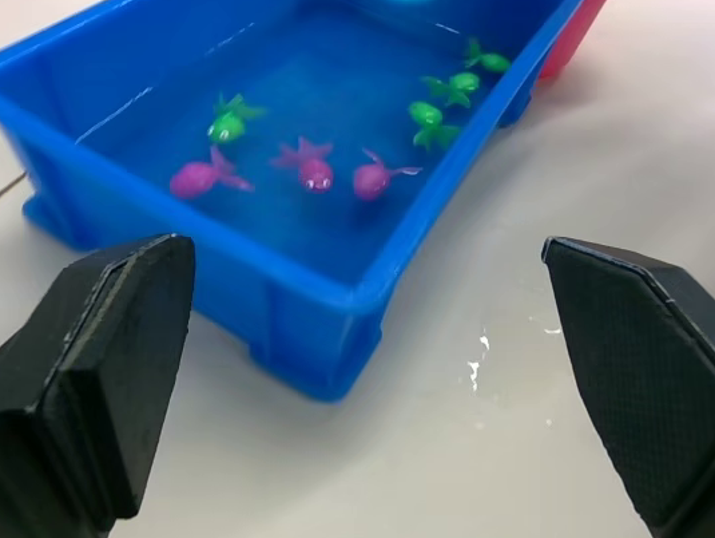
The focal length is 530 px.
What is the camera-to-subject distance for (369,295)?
0.167 metres

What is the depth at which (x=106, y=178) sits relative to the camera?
0.585 feet

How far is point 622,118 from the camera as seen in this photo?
0.402 m

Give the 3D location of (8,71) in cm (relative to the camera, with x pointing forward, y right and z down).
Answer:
(21.2, -14.4, -8.1)

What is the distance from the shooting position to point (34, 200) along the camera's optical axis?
0.828 feet

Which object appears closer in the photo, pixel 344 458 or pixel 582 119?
pixel 344 458

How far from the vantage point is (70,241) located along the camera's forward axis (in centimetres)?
24.5

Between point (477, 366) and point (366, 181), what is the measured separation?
0.107 m

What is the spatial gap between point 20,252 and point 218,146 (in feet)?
0.363

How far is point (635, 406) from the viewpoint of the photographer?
0.074 m

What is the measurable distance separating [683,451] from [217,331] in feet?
0.657

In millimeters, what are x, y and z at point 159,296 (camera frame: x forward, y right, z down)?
(77, -29, 4)

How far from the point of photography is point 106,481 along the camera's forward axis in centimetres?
6.4

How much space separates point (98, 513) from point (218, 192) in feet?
0.712

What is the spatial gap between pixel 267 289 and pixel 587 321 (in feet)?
0.379

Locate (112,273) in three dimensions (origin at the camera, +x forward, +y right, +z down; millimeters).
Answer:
(69, -33, 1)

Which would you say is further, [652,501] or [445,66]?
[445,66]

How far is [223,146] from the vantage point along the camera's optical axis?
0.929ft

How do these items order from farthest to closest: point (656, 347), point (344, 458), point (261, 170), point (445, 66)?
point (445, 66) → point (261, 170) → point (344, 458) → point (656, 347)

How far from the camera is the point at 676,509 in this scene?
0.067m

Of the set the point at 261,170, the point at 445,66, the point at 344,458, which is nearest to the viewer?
the point at 344,458

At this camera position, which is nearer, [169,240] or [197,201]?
[169,240]
